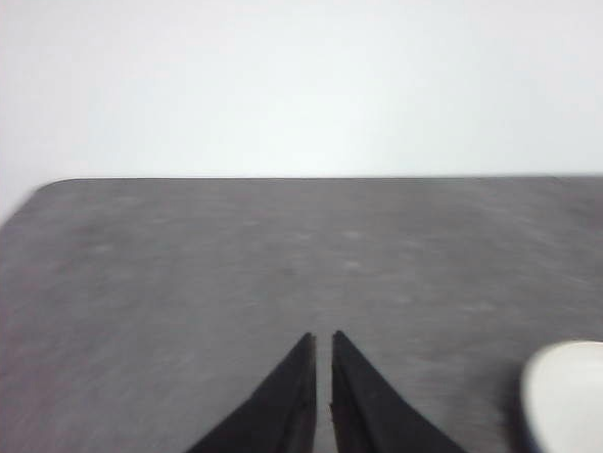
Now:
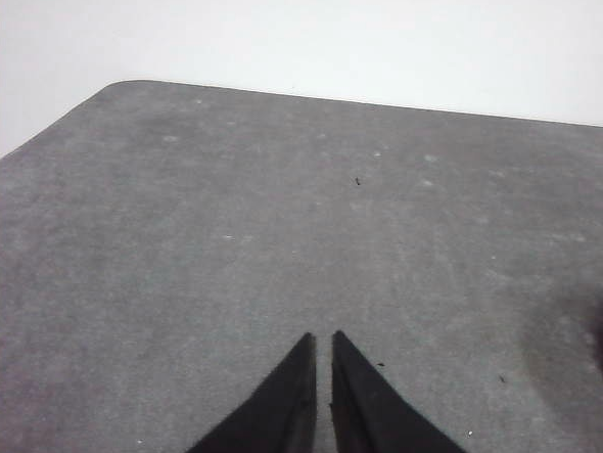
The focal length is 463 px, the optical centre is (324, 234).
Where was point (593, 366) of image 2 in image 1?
[503, 446]
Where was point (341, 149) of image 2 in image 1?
[270, 237]
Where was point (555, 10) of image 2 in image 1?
[447, 84]
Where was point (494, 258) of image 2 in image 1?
[414, 341]
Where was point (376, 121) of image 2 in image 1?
[301, 198]
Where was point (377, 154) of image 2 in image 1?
[303, 238]
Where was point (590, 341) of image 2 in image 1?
[500, 419]
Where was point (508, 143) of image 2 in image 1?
[422, 208]
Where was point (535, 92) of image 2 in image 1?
[440, 154]
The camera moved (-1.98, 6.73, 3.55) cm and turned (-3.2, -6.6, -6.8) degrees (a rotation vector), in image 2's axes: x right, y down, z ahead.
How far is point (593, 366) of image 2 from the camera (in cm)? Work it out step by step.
Match in image 1: (503, 446)
Lens distortion: small
Without the rotation = (503, 446) rotated by (3.2, 6.6, 6.8) degrees = (536, 448)
Parallax in y = 448 - 366 = 82 px
Pixels from centre = 448 - 234 = 214 px
Depth = (focal length * move down - pixels from centre * move ahead) / parallax = (463 * 6.73 - 214 * 3.55) / 82 = (3115.99 - 759.7) / 82 = 2356.29 / 82 = 28.7 cm
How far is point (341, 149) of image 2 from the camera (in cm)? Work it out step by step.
Match in image 1: (270, 237)
Lens distortion: small
Without the rotation = (270, 237) rotated by (3.2, 6.6, 6.8) degrees = (325, 208)
Parallax in y = 208 - 149 = 59 px
Pixels from centre = 208 - 234 = -26 px
Depth = (focal length * move down - pixels from centre * move ahead) / parallax = (463 * 6.73 - (-26) * 3.55) / 59 = (3115.99 - (-92.3)) / 59 = 3208.29 / 59 = 54.4 cm
